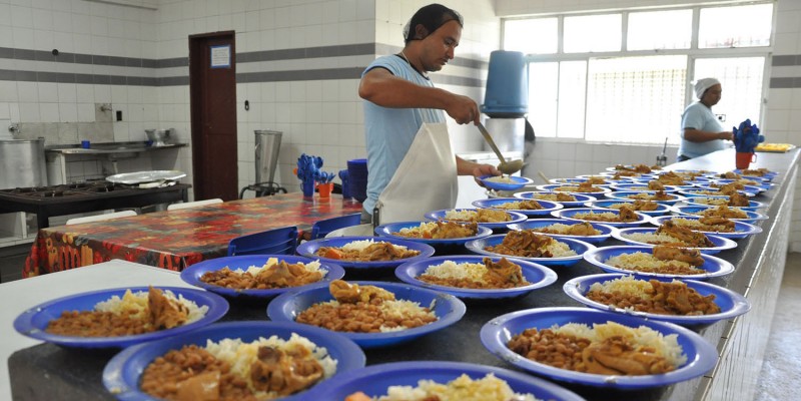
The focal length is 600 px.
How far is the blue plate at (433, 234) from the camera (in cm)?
197.5
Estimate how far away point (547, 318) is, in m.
1.008
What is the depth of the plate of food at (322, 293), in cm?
116.4
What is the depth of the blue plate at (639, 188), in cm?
329.1
